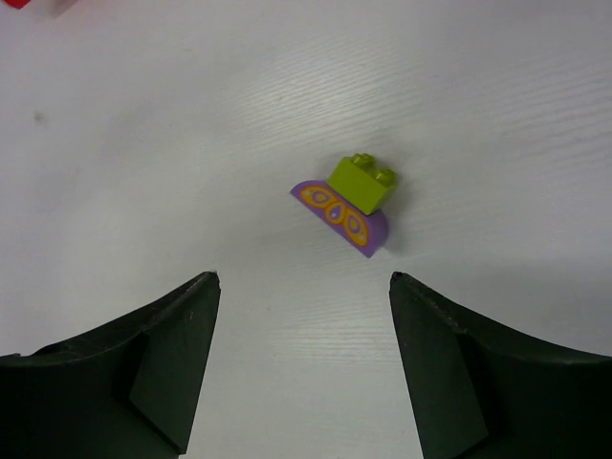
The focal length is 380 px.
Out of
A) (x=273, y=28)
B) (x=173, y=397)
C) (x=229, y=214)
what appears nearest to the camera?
(x=173, y=397)

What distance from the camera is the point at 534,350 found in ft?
0.236

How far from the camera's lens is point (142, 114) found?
0.315m

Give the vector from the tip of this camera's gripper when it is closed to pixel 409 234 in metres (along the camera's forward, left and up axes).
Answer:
(0.086, -0.067, 0.017)

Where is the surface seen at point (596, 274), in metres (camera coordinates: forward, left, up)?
(0.195, -0.154, -0.025)

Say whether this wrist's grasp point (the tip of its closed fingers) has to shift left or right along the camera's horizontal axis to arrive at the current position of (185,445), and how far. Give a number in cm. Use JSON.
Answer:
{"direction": "left", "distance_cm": 3.5}

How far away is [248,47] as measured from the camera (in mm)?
262

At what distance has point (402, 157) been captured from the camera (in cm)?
22.9

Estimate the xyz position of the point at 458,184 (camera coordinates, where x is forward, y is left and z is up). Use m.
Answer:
(0.217, -0.090, 0.025)

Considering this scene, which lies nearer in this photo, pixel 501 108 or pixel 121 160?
pixel 501 108

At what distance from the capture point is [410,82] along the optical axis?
21.9cm

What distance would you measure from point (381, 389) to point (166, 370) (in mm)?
203

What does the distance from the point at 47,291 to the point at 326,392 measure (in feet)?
1.133

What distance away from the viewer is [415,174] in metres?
0.227

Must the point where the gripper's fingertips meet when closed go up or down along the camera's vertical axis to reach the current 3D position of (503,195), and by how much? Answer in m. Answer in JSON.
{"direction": "up", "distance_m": 0.039}

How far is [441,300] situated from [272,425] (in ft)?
0.843

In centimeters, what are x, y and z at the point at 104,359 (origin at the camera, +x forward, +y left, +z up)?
(6.9, 3.6, -2.4)

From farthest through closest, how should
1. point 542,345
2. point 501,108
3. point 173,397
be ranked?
point 501,108 > point 173,397 > point 542,345

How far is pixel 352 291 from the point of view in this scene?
0.850 feet

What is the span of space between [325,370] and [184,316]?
19.5 cm

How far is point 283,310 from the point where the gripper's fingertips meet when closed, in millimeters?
145

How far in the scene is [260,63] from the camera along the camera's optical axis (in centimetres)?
25.9

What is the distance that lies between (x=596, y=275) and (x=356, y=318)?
5.50 inches

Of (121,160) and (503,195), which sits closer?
(503,195)

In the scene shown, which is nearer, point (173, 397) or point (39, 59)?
point (173, 397)

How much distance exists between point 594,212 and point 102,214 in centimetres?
38.2

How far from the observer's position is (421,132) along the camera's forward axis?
0.221 m
